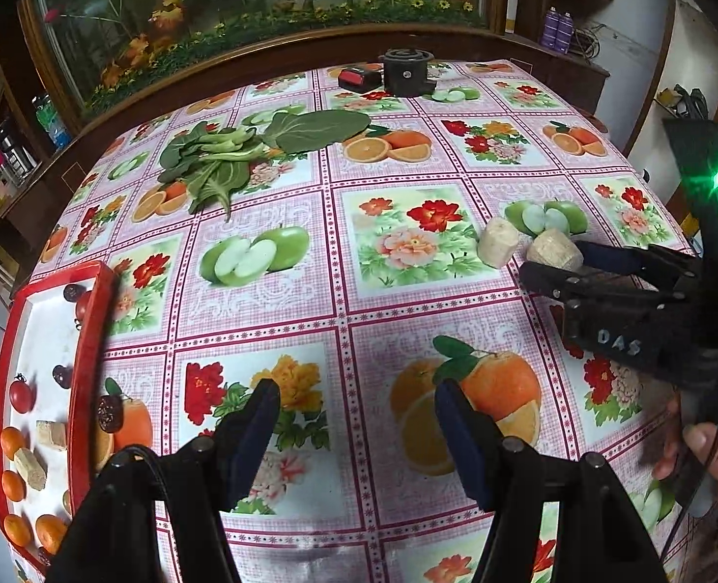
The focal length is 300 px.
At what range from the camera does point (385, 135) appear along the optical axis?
0.28 metres

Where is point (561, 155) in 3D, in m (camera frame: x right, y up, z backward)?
(0.223, 0.152, -0.253)

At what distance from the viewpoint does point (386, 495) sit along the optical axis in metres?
0.13

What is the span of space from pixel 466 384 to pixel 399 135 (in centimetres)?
24.9

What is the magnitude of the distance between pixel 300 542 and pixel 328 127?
1.147 feet

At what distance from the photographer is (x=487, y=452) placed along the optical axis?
0.235 ft

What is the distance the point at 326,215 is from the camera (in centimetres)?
22.3

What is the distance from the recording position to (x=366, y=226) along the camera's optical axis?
8.47 inches

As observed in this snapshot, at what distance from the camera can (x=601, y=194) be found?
0.722ft

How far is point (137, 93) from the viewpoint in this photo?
0.72m

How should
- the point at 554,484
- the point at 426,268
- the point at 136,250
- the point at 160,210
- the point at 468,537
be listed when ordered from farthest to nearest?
the point at 160,210 > the point at 136,250 > the point at 426,268 > the point at 468,537 > the point at 554,484

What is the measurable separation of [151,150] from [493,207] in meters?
0.46

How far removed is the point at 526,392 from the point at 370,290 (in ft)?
0.37

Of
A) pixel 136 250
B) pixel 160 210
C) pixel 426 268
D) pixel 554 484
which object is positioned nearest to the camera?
pixel 554 484

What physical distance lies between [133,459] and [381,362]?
0.13 metres

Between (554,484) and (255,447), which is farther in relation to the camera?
(255,447)

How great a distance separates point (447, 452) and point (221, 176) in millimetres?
292

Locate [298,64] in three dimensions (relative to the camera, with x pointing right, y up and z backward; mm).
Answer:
(-212, 818, -843)

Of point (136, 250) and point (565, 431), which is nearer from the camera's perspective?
point (565, 431)

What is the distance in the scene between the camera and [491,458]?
0.227 feet

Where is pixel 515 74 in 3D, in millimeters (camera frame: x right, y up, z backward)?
(265, 373, -362)

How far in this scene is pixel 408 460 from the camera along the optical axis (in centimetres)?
13.5

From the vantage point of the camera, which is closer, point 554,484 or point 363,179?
point 554,484
